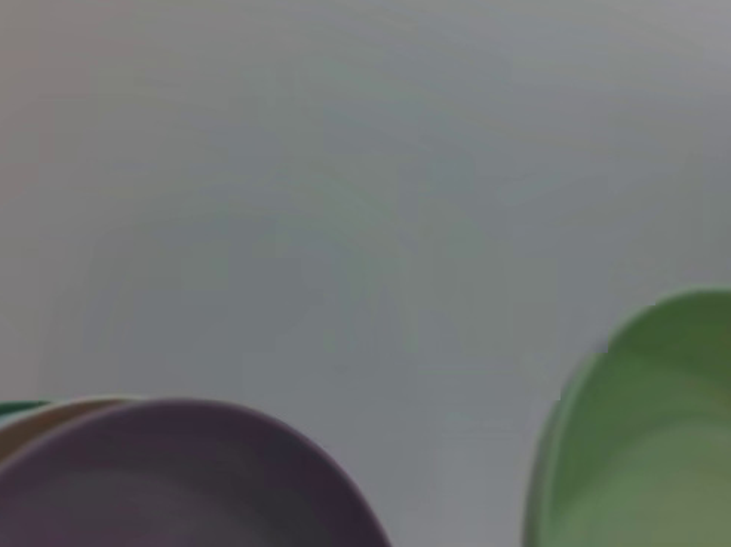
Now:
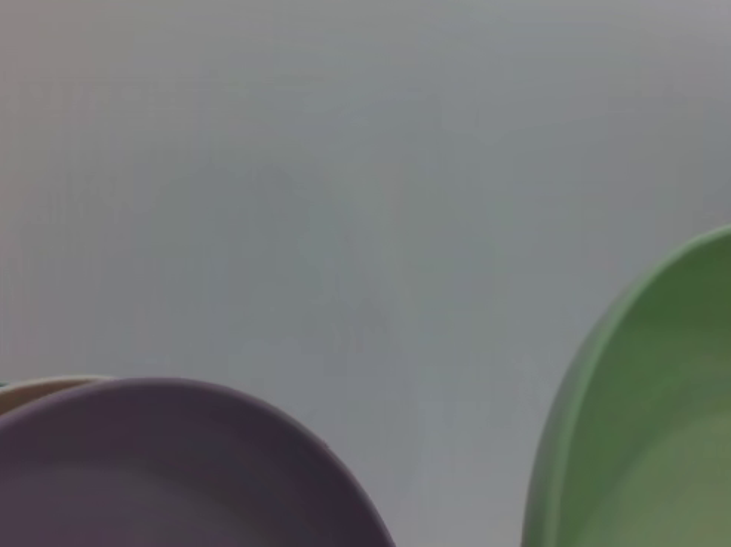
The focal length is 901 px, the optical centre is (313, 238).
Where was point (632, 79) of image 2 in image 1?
[650, 142]
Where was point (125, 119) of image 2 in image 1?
[176, 171]
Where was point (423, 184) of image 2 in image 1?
[448, 236]
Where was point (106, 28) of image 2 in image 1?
[162, 90]
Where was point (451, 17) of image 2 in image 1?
[478, 82]
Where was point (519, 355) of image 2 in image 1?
[536, 400]
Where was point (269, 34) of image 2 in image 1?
[308, 97]
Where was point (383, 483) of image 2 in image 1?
[403, 517]
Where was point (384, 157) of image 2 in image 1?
[412, 211]
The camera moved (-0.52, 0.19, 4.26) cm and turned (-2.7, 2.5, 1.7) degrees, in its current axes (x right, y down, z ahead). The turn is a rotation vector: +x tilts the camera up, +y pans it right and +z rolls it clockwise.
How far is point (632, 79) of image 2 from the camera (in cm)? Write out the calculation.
Match in image 1: (650, 142)
Lens distortion: small
With the camera's turn undone = (650, 142) rotated by (2.7, -2.5, -1.7) degrees = (604, 91)
Parallax in x = 604 - 632 = -28 px
Pixels from centre = 604 - 313 = 291 px
Depth = (focal length * move right - pixels from centre * move ahead) / parallax = (901 * (-0.52) - 291 * 4.26) / (-28) = (-468.52 - 1239.66) / (-28) = -1708.18 / (-28) = 61.0 cm
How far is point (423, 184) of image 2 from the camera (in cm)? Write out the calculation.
Match in image 1: (448, 236)
Lens distortion: small
With the camera's turn undone = (448, 236) rotated by (2.7, -2.5, -1.7) degrees = (407, 190)
Parallax in x = 407 - 423 = -16 px
Pixels from centre = 407 - 313 = 94 px
Depth = (focal length * move right - pixels from centre * move ahead) / parallax = (901 * (-0.52) - 94 * 4.26) / (-16) = (-468.52 - 400.44) / (-16) = -868.96 / (-16) = 54.3 cm
